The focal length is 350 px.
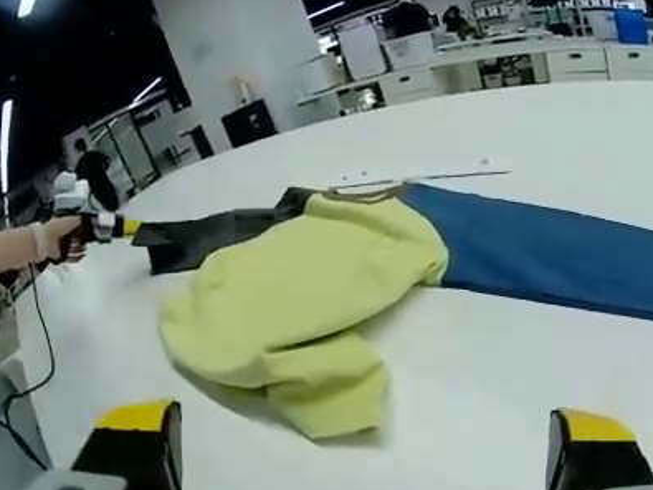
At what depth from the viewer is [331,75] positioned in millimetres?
2470

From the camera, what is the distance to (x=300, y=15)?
2883 mm

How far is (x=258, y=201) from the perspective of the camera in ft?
2.192

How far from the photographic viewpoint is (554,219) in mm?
285

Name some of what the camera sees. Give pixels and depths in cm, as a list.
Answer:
- white pillar (233, 30): 243.7 cm
- thin white strip (424, 172): 48.9 cm

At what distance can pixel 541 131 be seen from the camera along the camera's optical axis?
47.9cm

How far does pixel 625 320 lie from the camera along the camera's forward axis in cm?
16.6

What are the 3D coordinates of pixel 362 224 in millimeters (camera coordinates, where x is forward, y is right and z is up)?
(411, 43, 24)

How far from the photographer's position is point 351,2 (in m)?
5.032

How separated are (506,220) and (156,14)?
3989 mm

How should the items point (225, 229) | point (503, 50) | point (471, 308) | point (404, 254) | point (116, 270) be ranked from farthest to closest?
point (503, 50)
point (116, 270)
point (225, 229)
point (404, 254)
point (471, 308)

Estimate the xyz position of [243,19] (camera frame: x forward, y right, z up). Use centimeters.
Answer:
(239.6, -72.9, 186.2)

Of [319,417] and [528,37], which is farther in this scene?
[528,37]

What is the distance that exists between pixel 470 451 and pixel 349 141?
75.4 cm

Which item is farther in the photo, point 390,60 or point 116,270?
point 390,60

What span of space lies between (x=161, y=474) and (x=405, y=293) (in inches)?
9.78

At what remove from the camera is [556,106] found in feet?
1.862

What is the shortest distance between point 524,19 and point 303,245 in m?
6.234
